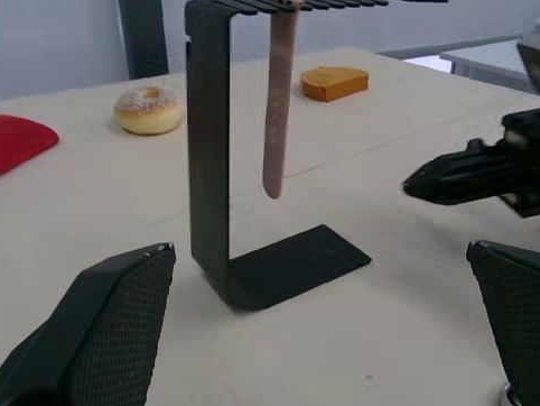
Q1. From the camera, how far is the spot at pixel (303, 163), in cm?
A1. approx. 44.8 cm

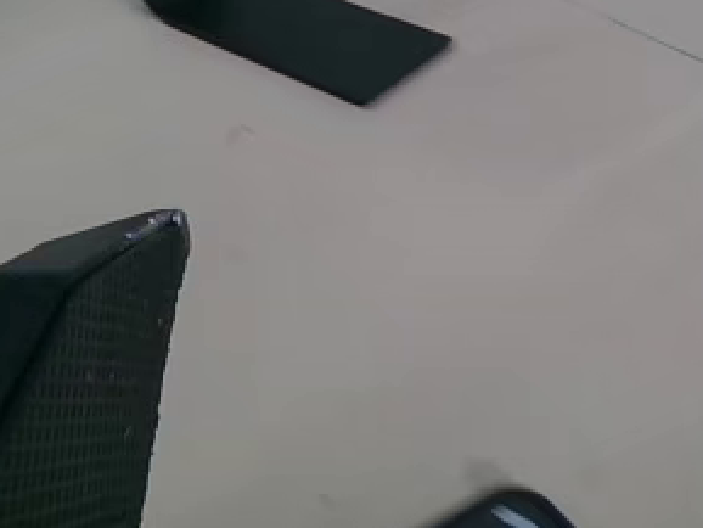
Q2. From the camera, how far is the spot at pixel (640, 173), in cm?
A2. approx. 27.7 cm

